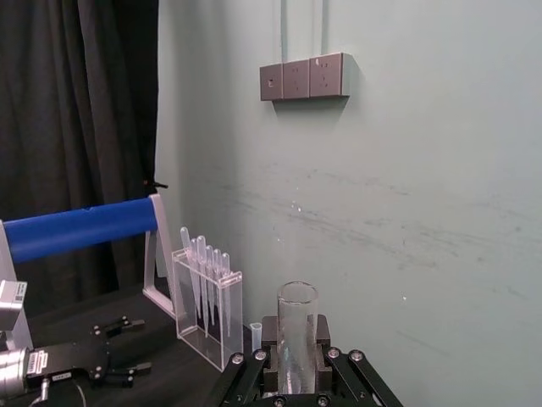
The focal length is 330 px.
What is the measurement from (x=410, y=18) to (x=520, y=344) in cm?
63.1

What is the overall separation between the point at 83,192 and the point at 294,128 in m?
0.707

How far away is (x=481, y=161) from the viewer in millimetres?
583

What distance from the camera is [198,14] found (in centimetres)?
114.3

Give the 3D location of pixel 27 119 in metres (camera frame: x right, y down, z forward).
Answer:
(-0.787, -0.284, 1.054)

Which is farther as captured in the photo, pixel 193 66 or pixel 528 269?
pixel 193 66

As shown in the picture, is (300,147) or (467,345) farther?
(300,147)

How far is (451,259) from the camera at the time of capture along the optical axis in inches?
25.52

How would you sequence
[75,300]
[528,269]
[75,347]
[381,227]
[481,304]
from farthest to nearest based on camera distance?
[75,300] → [381,227] → [481,304] → [528,269] → [75,347]

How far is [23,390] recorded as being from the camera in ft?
1.396

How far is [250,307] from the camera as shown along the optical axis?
1.214 m

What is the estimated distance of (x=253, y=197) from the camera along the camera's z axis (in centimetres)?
108.6

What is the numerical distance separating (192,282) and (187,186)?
2.602 ft

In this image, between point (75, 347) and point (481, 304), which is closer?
point (75, 347)

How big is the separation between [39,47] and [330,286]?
1.118 metres

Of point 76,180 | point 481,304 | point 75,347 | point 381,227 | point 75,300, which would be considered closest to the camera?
point 75,347

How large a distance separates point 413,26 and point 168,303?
2.624 ft

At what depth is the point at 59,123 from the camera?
3.419 ft

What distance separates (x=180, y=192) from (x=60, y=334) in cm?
83.8

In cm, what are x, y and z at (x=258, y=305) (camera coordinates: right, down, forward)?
(-5.4, 33.9, 117.0)

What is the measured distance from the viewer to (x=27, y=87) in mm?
1034

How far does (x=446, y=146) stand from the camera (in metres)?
0.622

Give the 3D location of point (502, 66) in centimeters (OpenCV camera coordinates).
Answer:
(37.3, -23.2, 53.9)
